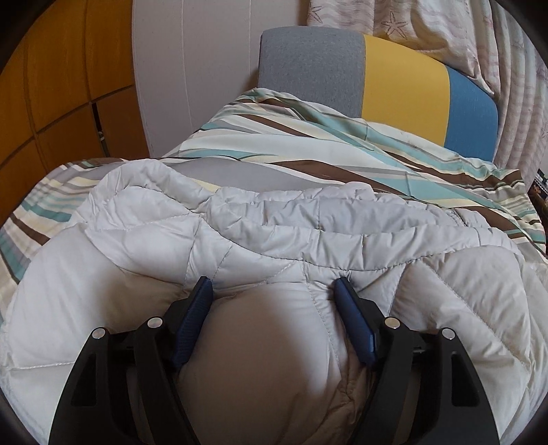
So how far away from us is pixel column 274, row 227 in this picture? Reply in plain English. Roughly 0.112 meters from the viewpoint.
Does the camera see pixel column 202, row 224 at a greater distance than pixel column 334, row 56? no
Is the camera closer to pixel column 319, row 379 than to pixel column 177, row 93? yes
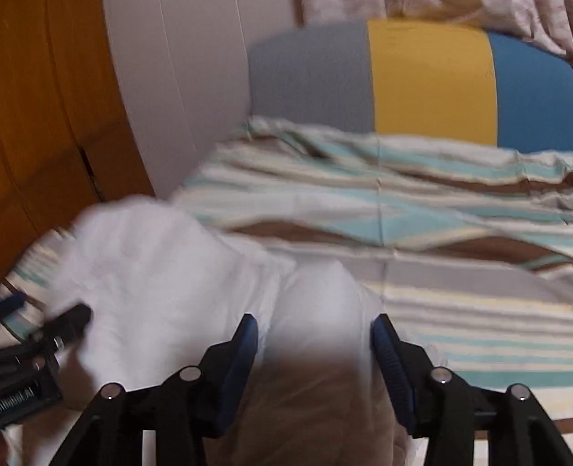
So how far away from us is pixel column 458, row 190 in this picture? Reply in plain English. Roughly 0.569 meters from the viewpoint.
Does the camera see pixel column 202, row 306 at a greater distance than pixel column 142, row 209? no
Is the camera closer to pixel column 246, row 98 than to pixel column 315, row 121? no
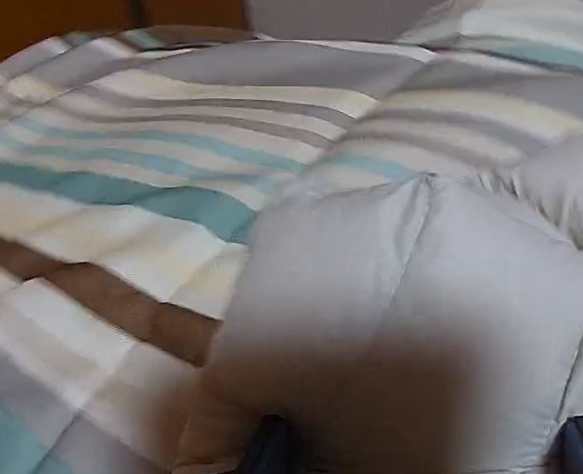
So how far away from us is pixel column 241, row 14 in this picture? Reply in plain English. Roughly 1.441 meters from the viewpoint.
Does the camera see pixel column 290, row 181 at a greater distance than pixel column 520, row 198? yes
Is the camera closer to pixel column 439, row 82 than to pixel column 408, row 416? no
